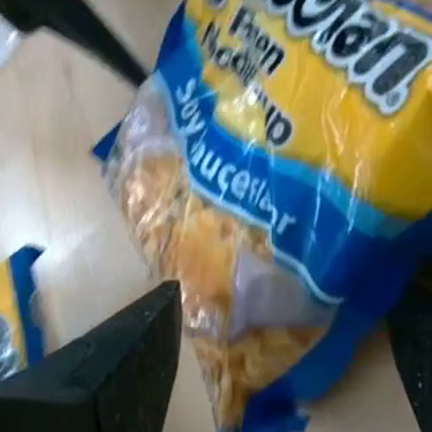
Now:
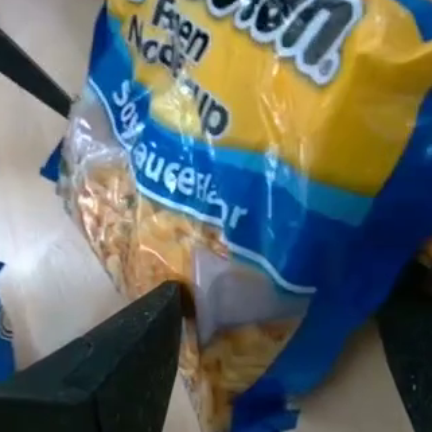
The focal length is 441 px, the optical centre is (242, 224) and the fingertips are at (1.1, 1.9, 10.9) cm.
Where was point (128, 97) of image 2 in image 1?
[191, 96]
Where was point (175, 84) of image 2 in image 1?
[244, 91]
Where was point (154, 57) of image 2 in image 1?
[225, 63]
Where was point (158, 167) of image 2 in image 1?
[213, 167]
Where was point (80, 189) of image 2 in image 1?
[128, 174]
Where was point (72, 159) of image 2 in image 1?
[125, 145]
